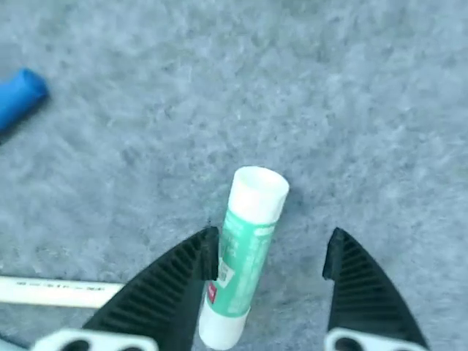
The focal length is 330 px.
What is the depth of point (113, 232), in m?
0.14
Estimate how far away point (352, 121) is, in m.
0.12
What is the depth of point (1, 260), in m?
0.14
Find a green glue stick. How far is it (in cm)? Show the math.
Position in the image: (245, 249)
Edge pixels: (218, 251), (262, 265)
Apparent span = sqrt((262 - 218)^2 + (265 - 251)^2) = 46 px
Real span ≈ 1.8 cm
Distance = focal length * real span / apparent span = 330 * 1.8 / 46 = 12.9 cm
